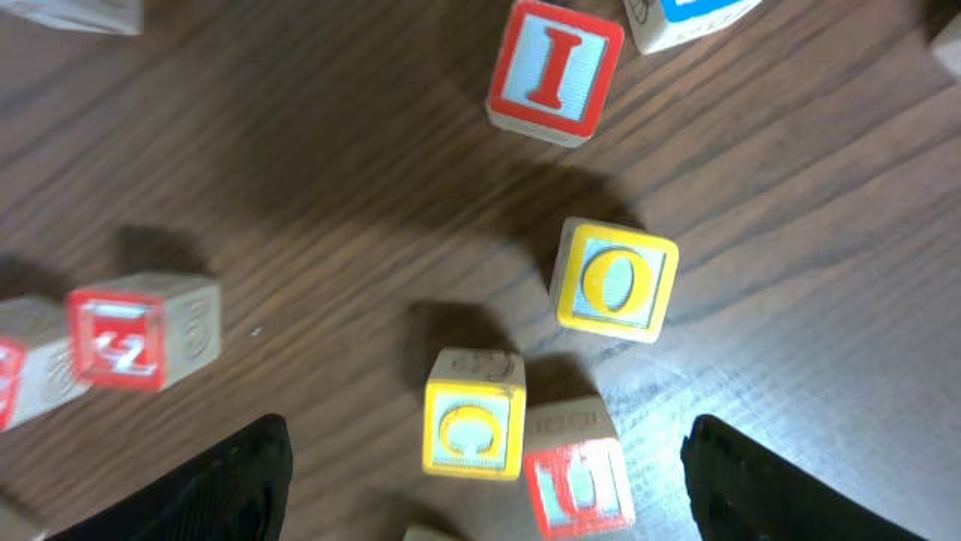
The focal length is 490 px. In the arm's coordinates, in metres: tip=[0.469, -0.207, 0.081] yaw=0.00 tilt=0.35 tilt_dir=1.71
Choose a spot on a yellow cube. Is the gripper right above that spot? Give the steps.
Yellow cube: pixel (616, 268)
Spot straight below the gripper: (491, 351)
Offset right in the picture ≈ 0.035 m
Offset up in the picture ≈ 0.030 m
Picture right, in the arm's axes = (cos(yaw), sin(yaw)) = (cos(0.00), sin(0.00)) = (1.000, 0.000)
Picture up, in the arm's axes = (-sin(yaw), cos(yaw)) = (0.000, 1.000)
Move = offset right * picture right + offset up * picture up = 0.035 * (1.000, 0.000) + 0.030 * (0.000, 1.000) = (0.035, 0.030) m
Target = tip + move = (0.469, -0.207) + (0.035, 0.030) = (0.504, -0.177) m
Length of the move = sqrt(0.035^2 + 0.030^2) = 0.046 m
Lined up (within 0.02 m)? 0.046 >= 0.02, so no
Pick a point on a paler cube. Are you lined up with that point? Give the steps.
Paler cube: pixel (144, 316)
Spot straight below the gripper: (491, 351)
Offset right in the picture ≈ -0.102 m
Offset up in the picture ≈ 0.013 m
Picture right, in the arm's axes = (cos(yaw), sin(yaw)) = (cos(0.00), sin(0.00)) = (1.000, 0.000)
Picture up, in the arm's axes = (-sin(yaw), cos(yaw)) = (0.000, 1.000)
Move = offset right * picture right + offset up * picture up = -0.102 * (1.000, 0.000) + 0.013 * (0.000, 1.000) = (-0.102, 0.013) m
Target = tip + move = (0.469, -0.207) + (-0.102, 0.013) = (0.367, -0.194) m
Length of the move = sqrt((-0.102)^2 + 0.013^2) = 0.103 m
Lined up (within 0.02 m)? 0.103 >= 0.02, so no
